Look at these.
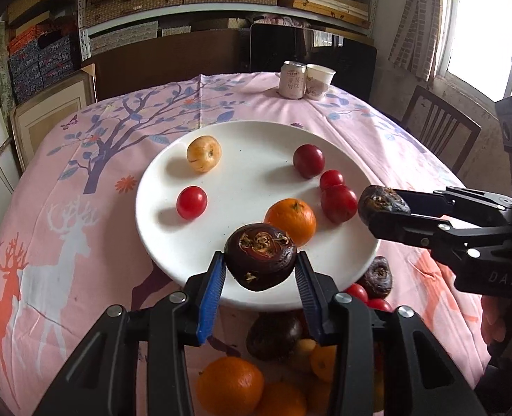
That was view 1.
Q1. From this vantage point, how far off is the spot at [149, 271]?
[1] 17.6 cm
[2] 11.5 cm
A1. [1]

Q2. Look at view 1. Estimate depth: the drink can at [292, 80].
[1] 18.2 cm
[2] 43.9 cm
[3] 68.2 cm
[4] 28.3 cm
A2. [2]

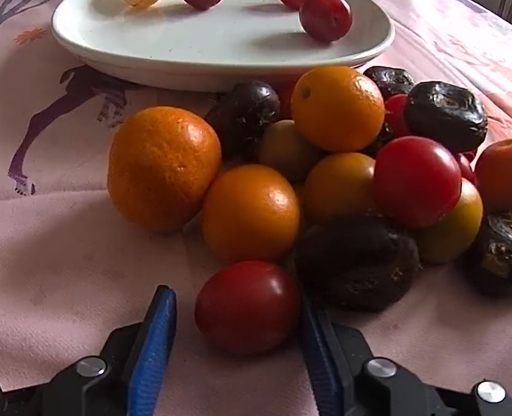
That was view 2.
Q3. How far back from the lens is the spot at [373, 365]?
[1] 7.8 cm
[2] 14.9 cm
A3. [1]

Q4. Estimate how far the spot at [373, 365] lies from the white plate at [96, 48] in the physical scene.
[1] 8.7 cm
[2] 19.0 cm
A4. [2]

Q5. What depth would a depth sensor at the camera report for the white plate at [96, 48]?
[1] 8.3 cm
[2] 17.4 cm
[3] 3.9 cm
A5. [2]

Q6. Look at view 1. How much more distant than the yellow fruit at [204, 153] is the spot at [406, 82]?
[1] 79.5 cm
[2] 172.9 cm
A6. [1]

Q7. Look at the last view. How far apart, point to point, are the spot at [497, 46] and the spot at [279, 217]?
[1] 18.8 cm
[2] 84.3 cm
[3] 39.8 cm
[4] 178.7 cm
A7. [3]

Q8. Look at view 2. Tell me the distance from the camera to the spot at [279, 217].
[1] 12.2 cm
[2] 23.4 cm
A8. [1]

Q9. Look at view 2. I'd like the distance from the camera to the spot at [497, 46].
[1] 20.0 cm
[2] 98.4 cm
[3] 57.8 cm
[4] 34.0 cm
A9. [4]

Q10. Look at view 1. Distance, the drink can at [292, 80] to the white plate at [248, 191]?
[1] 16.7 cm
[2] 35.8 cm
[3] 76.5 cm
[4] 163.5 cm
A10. [2]

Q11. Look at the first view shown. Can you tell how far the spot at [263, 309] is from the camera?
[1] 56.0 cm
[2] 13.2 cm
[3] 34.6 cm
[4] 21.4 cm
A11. [2]

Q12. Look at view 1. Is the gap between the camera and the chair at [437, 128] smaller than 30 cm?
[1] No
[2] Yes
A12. [1]

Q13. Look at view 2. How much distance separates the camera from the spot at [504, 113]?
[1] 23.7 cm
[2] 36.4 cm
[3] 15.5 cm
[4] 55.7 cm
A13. [1]

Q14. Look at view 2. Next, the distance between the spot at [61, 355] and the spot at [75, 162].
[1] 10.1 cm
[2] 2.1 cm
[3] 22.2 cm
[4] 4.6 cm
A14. [1]

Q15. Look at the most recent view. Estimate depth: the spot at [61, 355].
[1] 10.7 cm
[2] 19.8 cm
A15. [1]

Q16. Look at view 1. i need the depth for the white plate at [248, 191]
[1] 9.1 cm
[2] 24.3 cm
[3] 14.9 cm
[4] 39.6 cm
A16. [2]

